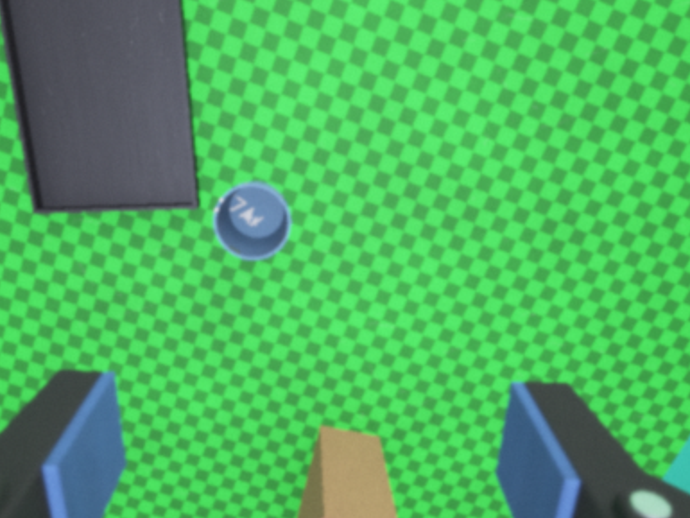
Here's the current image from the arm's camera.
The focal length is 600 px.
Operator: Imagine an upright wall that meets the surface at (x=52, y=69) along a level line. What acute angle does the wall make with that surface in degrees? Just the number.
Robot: 90
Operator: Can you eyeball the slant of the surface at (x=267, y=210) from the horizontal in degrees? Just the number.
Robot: 0
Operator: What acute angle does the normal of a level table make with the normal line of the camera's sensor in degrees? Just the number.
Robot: 15
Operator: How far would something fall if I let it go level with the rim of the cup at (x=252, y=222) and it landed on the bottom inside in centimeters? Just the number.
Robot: 3.8
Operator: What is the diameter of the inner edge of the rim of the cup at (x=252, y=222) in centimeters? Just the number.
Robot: 4.4
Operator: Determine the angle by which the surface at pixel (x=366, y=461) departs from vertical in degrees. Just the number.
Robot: 0
